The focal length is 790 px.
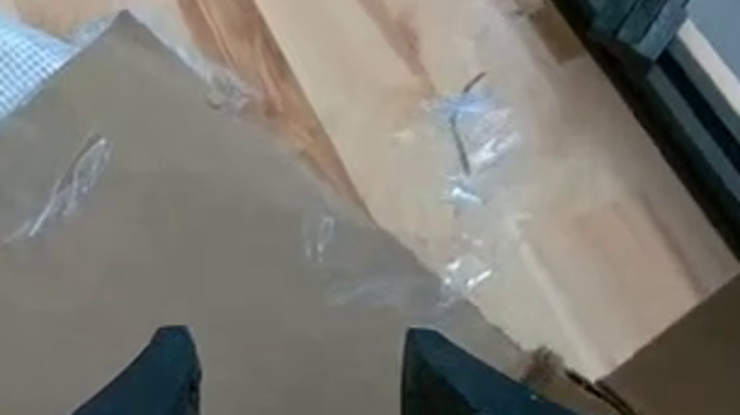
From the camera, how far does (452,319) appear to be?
0.15m

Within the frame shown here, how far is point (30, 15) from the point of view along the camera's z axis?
1.054ft

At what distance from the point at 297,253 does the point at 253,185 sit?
1.7cm

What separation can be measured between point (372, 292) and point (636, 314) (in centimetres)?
15.9

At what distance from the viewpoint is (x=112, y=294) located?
0.15 m

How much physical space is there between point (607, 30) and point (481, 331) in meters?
0.18

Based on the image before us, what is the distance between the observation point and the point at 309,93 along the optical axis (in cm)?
31.0

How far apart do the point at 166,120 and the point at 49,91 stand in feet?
0.10

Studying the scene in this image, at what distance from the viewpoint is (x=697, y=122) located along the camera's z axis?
0.29m

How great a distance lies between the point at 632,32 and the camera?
0.29 meters

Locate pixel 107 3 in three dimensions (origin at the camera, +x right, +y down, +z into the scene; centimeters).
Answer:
(-11.1, -8.7, 32.4)

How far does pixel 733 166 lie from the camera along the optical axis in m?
0.29

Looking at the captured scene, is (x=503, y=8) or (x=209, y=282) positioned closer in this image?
(x=209, y=282)

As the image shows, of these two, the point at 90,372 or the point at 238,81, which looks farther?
the point at 238,81

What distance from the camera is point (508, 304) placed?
0.28 meters

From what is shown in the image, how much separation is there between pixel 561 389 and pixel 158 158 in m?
0.09

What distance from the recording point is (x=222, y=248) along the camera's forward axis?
15.3 cm

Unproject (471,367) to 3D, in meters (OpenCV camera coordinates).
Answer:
(0.011, 0.018, 0.093)

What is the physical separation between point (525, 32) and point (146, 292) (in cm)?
21.8

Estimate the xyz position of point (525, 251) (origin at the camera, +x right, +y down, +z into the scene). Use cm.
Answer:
(5.3, 1.6, 28.9)

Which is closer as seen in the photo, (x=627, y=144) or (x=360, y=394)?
(x=360, y=394)
